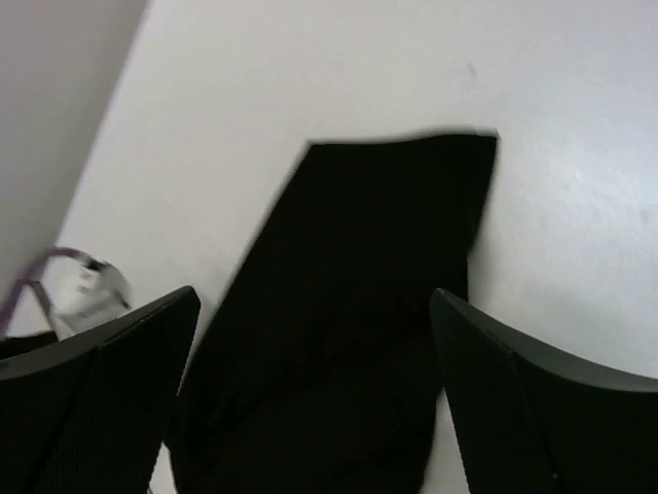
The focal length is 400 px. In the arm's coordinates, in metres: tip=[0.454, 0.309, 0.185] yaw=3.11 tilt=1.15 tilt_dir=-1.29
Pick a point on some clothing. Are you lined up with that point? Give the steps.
Clothing: pixel (370, 309)
Spot straight below the gripper: (450, 310)
Offset right in the picture ~ -0.062 m
Offset up in the picture ~ 0.001 m
Picture right, in the arm's axes = (cos(yaw), sin(yaw)) = (cos(3.11), sin(3.11)) = (-1.000, 0.032)
Picture up, in the arm's axes = (-sin(yaw), cos(yaw)) = (-0.032, -1.000)
Move = offset right * picture right + offset up * picture up = -0.062 * (-1.000, 0.032) + 0.001 * (-0.032, -1.000) = (0.062, -0.003) m
Goal = tip + move = (0.454, 0.309) + (0.062, -0.003) = (0.516, 0.306) m
Length of the move = sqrt(0.062**2 + (-0.003)**2) = 0.062 m
Lined up (within 0.02 m)? 0.062 >= 0.02, so no
